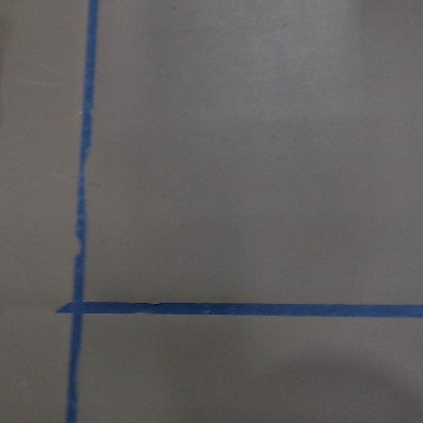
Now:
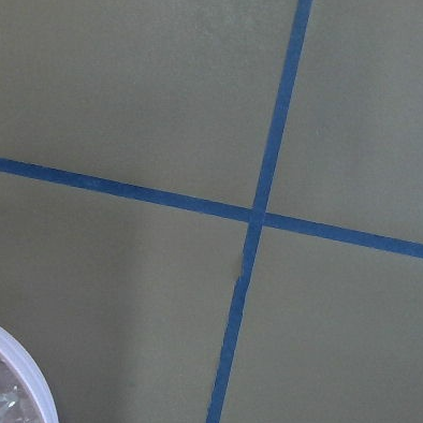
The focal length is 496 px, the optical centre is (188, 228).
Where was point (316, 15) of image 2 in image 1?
out of view
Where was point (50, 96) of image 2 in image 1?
[366, 242]
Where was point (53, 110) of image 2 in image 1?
[370, 253]
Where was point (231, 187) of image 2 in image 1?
out of view
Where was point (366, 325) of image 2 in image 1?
out of view
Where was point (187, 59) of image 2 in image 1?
out of view
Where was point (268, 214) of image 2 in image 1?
out of view
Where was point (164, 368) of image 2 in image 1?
out of view
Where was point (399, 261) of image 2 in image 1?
out of view
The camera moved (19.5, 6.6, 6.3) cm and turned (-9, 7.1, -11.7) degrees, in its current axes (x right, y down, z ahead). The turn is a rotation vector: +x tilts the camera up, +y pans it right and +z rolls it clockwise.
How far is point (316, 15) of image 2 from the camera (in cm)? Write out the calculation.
In image 1: out of view, so can't triangulate
Depth by eye ≈ 35.5 cm
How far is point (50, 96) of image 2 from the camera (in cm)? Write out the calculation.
In image 1: (366, 242)
Lens distortion: small
Corrected for the turn = (366, 242) rotated by (9, -7.1, 11.7) degrees = (301, 194)
Shift in x = 301 − 50 = 251 px
Pixels from centre = 301 − 188 = 113 px
Depth = (focal length × move right − pixels from centre × move ahead) ÷ shift = (496 × 19.5 − 113 × 6.3) ÷ 251 = (9672 − 711.9) ÷ 251 = 8960.1 ÷ 251 = 35.7 cm
